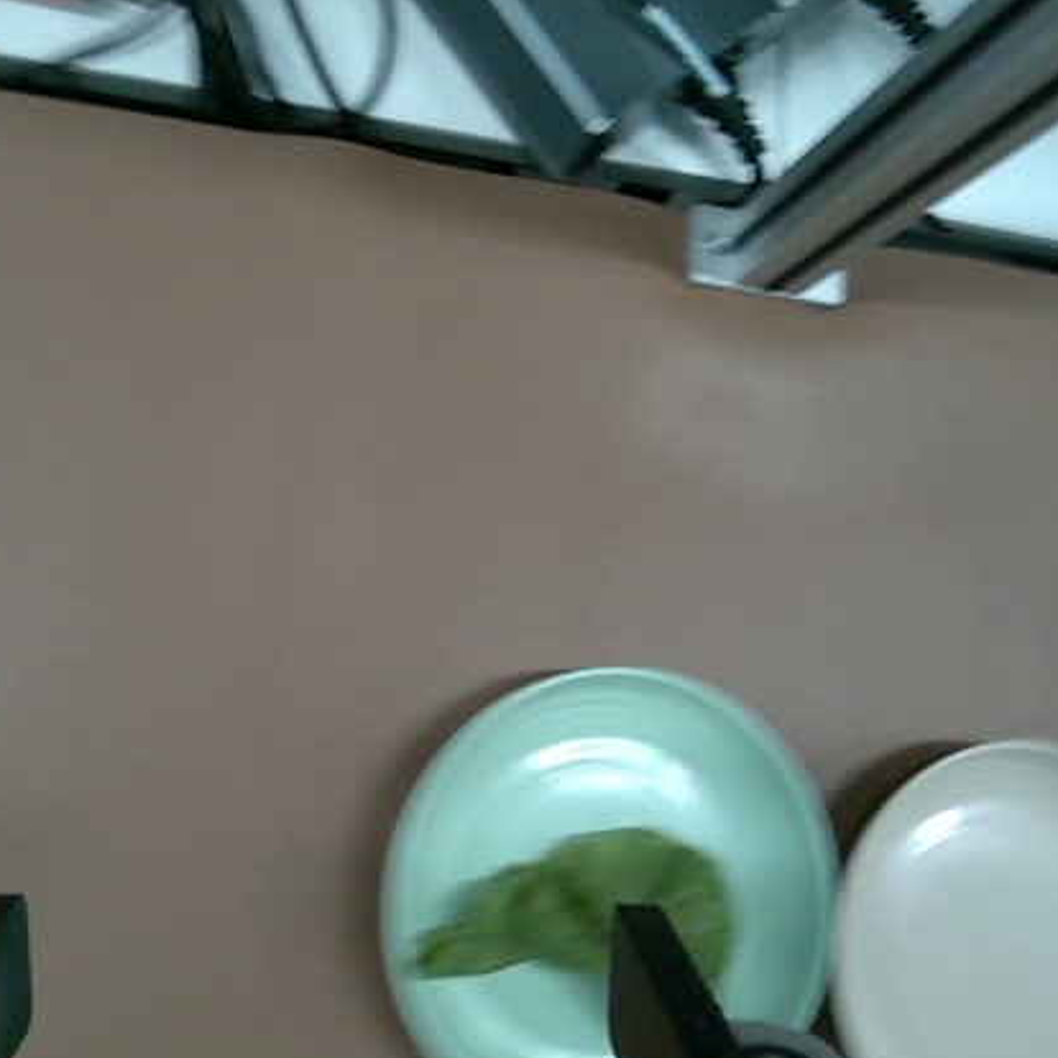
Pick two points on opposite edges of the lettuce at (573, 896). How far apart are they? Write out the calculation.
Real span ≈ 5.5 cm
Edges: (573, 971), (574, 835)
Span in the image = √((574 - 573)² + (971 - 835)²) = 136 px
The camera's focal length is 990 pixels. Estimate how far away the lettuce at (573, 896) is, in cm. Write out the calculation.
Depth = focal length × real span / span in the image = 990 × 5.5 / 136 = 40.0 cm
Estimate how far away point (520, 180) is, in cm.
48.0
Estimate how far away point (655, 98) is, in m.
0.460
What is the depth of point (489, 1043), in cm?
41.8
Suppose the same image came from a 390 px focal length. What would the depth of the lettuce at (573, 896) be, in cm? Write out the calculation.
Depth = focal length × real span / span in the image = 390 × 5.5 / 136 = 15.8 cm
